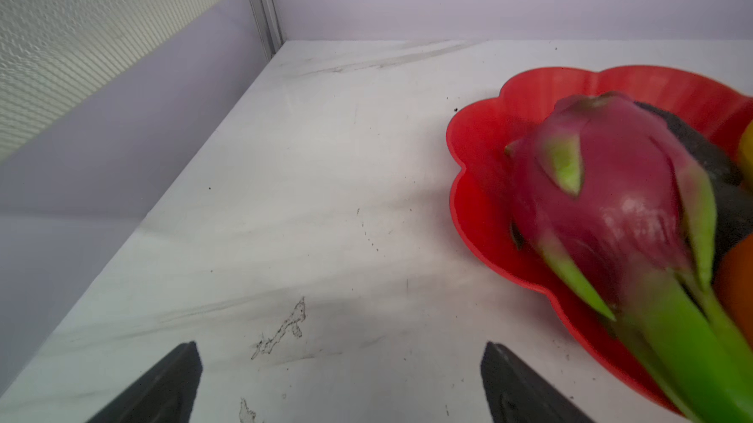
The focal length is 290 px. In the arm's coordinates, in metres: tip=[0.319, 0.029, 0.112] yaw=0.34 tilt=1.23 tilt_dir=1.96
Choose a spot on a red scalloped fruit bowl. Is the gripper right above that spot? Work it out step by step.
Red scalloped fruit bowl: at (473, 209)
Going straight down, the gripper lands at: (363, 417)
Gap right in the picture ≈ 0.081 m
Gap up in the picture ≈ 0.098 m
Picture right, in the arm's axes = (cos(yaw), sin(yaw)) = (cos(0.34), sin(0.34)) = (0.943, 0.333)
Picture up, in the arm's axes = (-sin(yaw), cos(yaw)) = (-0.333, 0.943)
Move = gap right × picture right + gap up × picture up = 0.081 × (0.943, 0.333) + 0.098 × (-0.333, 0.943) = (0.044, 0.119) m
New position = tip + move = (0.319, 0.029) + (0.044, 0.119) = (0.363, 0.148) m
Length of the move = √(0.044² + 0.119²) = 0.127 m
Lined up (within 0.02 m)? 0.127 ≥ 0.02, so no
